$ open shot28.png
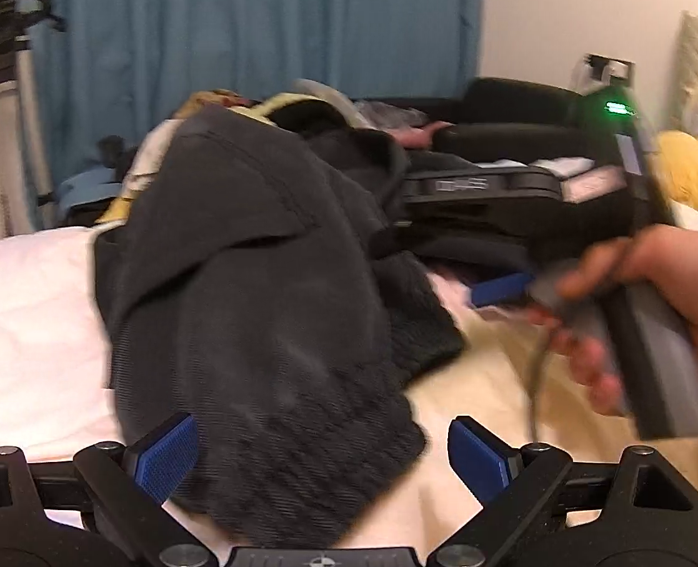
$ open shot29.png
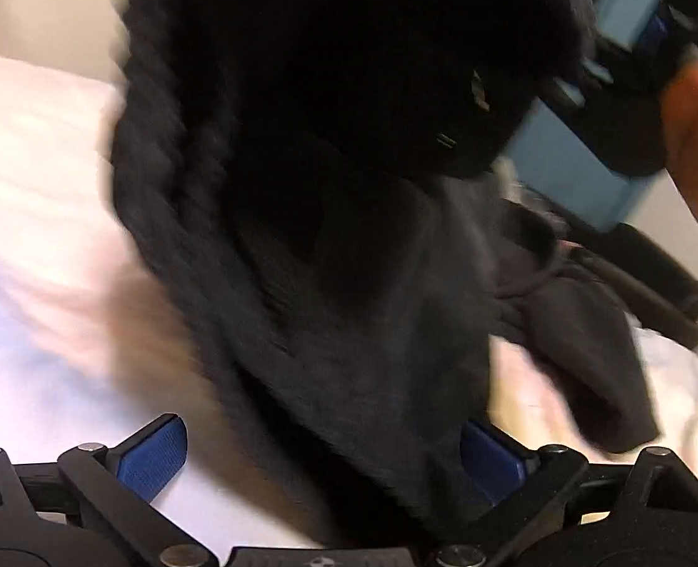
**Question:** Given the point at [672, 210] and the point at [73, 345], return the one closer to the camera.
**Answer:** That's the point at [73, 345].

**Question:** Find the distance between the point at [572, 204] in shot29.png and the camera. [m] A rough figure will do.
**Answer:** It's about 1.8 m away.

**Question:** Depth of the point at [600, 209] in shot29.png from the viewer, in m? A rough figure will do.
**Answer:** The camera is 1.8 m from the point at [600, 209] in shot29.png.

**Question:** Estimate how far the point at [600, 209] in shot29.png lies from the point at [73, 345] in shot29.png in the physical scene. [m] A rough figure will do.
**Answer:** Somewhere around 2.0 m.

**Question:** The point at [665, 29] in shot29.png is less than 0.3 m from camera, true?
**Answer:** yes

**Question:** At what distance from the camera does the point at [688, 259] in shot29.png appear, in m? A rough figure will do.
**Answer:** Somewhere near 1.5 m.

